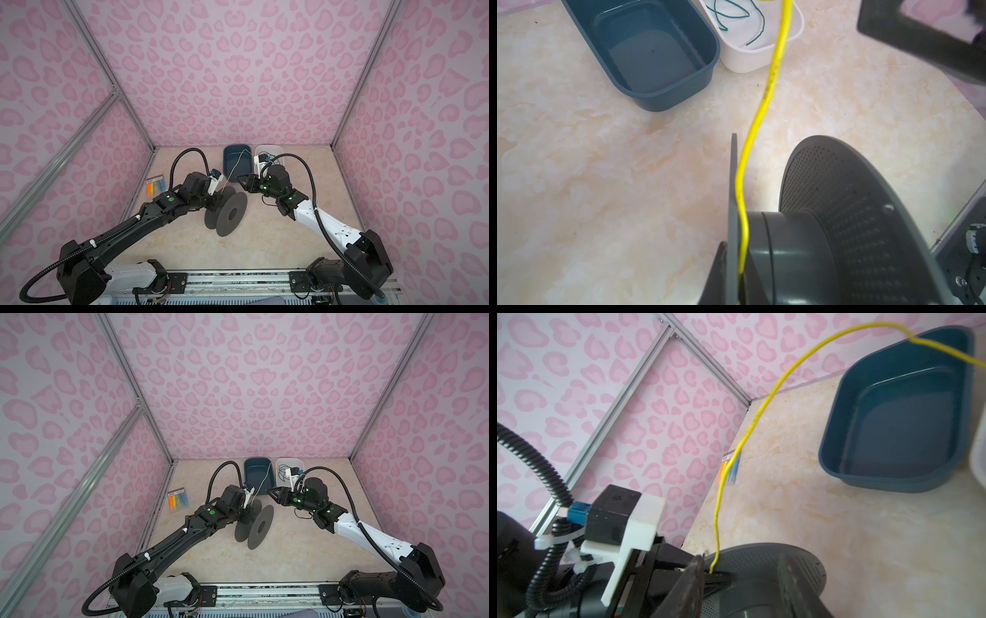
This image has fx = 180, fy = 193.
| the dark blue tub at column 677, row 97 depth estimate | 0.270m |
| the white tub at column 748, row 61 distance from viewpoint | 0.302m |
| the surface at column 648, row 163 z distance from camera | 0.265m |
| lens-to-surface at column 578, row 282 distance | 0.211m |
| line length the surface at column 787, row 66 to the dark blue tub at column 677, row 97 | 0.234m |
| far object the surface at column 597, row 267 vs the surface at column 787, row 66 | the surface at column 787, row 66 |
